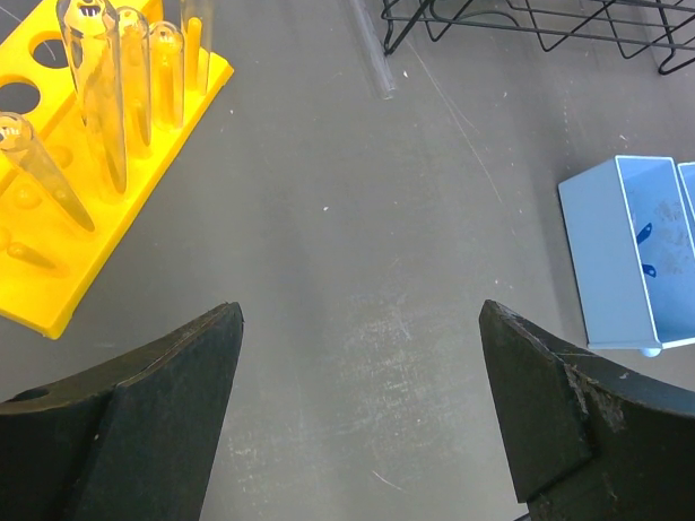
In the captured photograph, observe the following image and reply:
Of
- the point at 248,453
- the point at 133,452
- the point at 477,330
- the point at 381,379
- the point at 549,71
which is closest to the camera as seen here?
the point at 133,452

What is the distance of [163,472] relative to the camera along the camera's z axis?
0.308 ft

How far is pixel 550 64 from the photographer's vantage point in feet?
1.567

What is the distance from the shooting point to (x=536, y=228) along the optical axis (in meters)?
0.425

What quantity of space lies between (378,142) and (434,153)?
0.056m

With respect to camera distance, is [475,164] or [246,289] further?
[475,164]

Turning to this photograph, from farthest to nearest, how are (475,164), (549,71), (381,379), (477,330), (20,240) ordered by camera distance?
1. (549,71)
2. (475,164)
3. (477,330)
4. (381,379)
5. (20,240)

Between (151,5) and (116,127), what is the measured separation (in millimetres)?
89

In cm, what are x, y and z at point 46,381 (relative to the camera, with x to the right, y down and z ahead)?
(-18.7, 7.5, 27.5)

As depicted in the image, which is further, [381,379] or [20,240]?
[381,379]

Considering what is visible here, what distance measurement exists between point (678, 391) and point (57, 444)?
98 millimetres

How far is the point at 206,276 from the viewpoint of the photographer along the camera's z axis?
31.8 cm

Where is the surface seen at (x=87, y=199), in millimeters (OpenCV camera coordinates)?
(-169, -40, 288)

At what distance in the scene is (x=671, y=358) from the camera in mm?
448

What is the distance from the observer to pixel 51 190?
0.212 metres

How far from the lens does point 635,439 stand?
0.064 meters

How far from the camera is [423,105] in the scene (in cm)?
41.0

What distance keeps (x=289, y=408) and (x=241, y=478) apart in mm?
55

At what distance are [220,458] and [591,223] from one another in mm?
371

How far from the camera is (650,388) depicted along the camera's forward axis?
7.7cm

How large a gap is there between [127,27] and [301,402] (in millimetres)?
252

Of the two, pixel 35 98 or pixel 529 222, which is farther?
pixel 529 222

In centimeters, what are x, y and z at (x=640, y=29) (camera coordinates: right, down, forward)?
(36.5, -28.8, 53.6)
